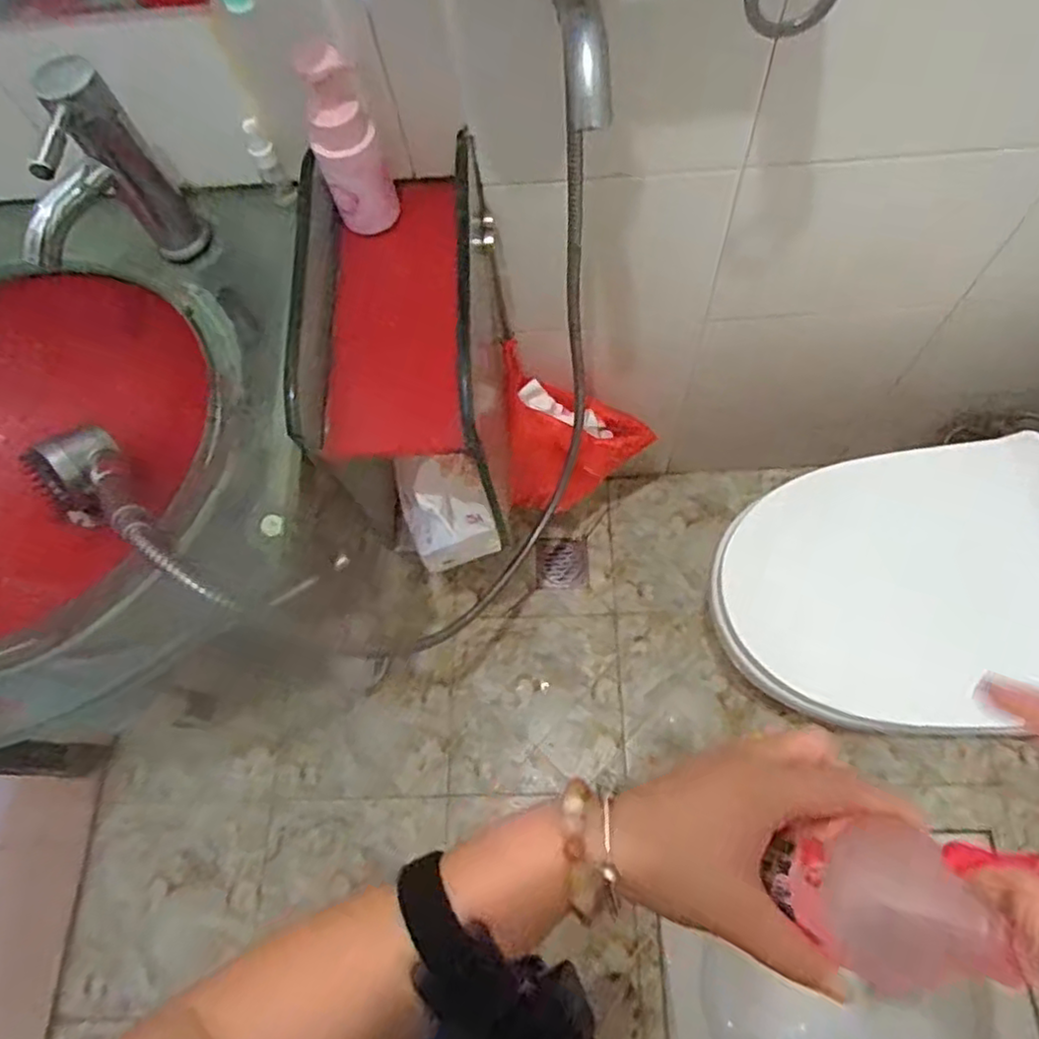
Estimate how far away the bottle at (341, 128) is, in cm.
60.6
